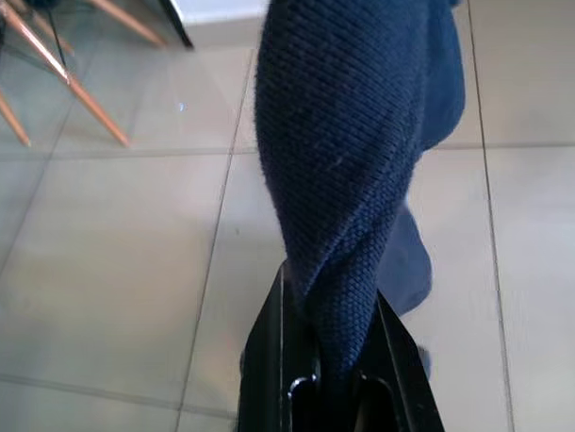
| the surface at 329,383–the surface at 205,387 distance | 31.3 inches |
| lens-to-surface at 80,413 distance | 31.5 inches |
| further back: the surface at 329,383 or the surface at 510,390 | the surface at 510,390 |
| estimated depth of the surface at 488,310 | 28.4 inches |
